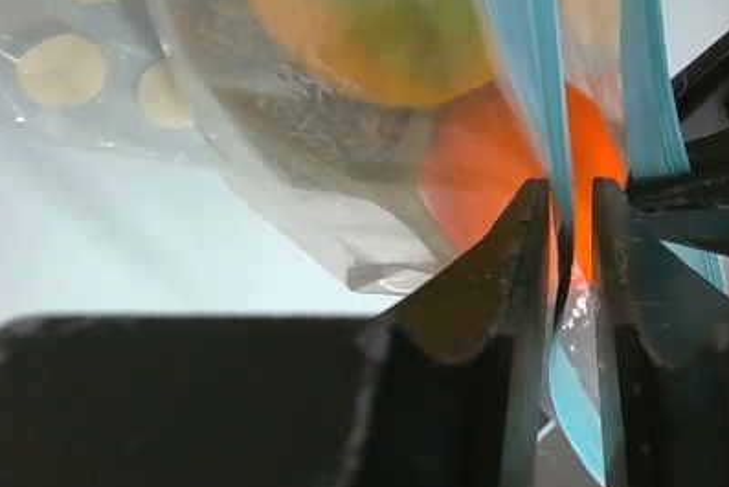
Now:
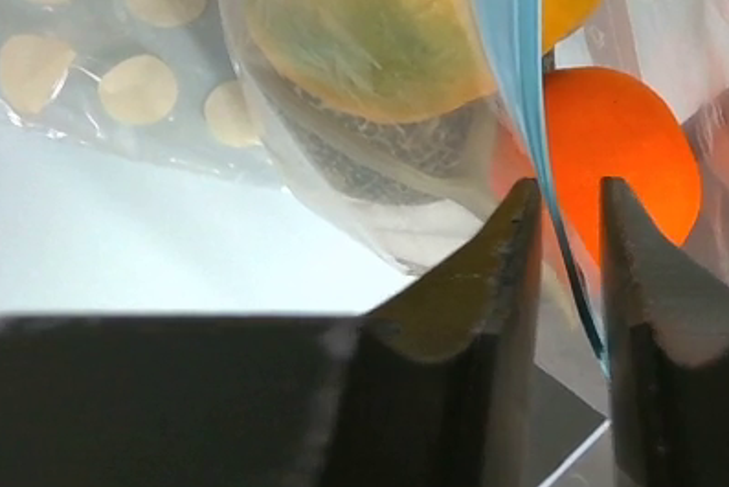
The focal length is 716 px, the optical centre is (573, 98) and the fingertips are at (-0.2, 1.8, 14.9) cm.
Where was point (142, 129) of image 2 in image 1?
[68, 111]
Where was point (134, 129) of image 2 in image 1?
[60, 111]
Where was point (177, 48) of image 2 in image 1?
[103, 26]
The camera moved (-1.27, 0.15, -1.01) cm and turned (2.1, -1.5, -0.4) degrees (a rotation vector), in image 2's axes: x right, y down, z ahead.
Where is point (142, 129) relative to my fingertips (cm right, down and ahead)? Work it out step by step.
Match in image 1: (68, 111)
Lens distortion: small
Without the rotation = (68, 111) rotated by (-2.1, 1.5, 0.4) degrees = (95, 133)
Parallax in x = 95 - 142 = -47 px
Pixels from centre = 95 - 573 = -478 px
Depth = (focal length × move right - pixels from centre × move ahead) / parallax = (716 × (-1.27) - (-478) × (-1.01)) / (-47) = (-909.32 - 482.78) / (-47) = -1392.1 / (-47) = 29.6 cm
Right of the camera ≈ -18.0 cm
Down from the camera ≈ 1.4 cm
From the fingertips = (right, down, depth) - fingertips = (-18.0, 1.4, 29.6) - (-0.2, 1.8, 14.9) = (-17.8, -0.4, 14.7) cm
Between the fingers? no
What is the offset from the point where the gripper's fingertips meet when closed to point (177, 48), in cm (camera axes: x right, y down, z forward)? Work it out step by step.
Match in image 1: (103, 26)
Lens distortion: small
Without the rotation = (103, 26) rotated by (-2.1, 1.5, 0.4) degrees = (131, 50)
Parallax in x = 131 - 177 = -46 px
Pixels from centre = 131 - 573 = -442 px
Depth = (focal length × move right - pixels from centre × move ahead) / parallax = (716 × (-1.27) - (-442) × (-1.01)) / (-46) = (-909.32 - 446.42) / (-46) = -1355.74 / (-46) = 29.5 cm
Right of the camera = (x - centre x) × depth / focal length = (177 - 573) × 29.5 / 716 = -16.3 cm
Down from the camera = (y - centre y) × depth / focal length = (48 - 98) × 29.5 / 716 = -2.1 cm
From the fingertips = (right, down, depth) - fingertips = (-16.3, -2.1, 29.5) - (-0.2, 1.8, 14.9) = (-16.1, -3.9, 14.6) cm
Between the fingers? no
